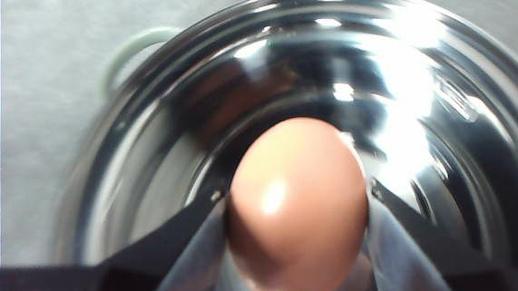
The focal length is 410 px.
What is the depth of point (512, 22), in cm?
35.2
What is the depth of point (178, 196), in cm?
27.6
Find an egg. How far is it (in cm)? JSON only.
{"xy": [297, 201], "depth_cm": 10.6}
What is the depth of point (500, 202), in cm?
19.5
